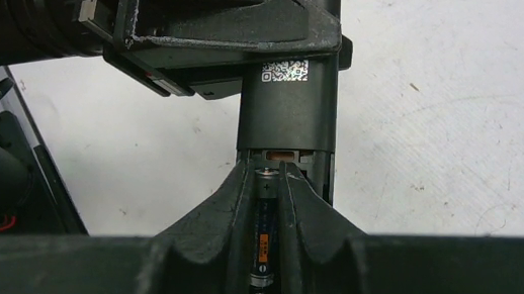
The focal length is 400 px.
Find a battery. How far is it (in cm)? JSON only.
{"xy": [266, 224], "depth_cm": 14.2}
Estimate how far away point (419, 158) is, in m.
0.375
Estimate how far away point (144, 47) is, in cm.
15.3
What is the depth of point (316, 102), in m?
0.149
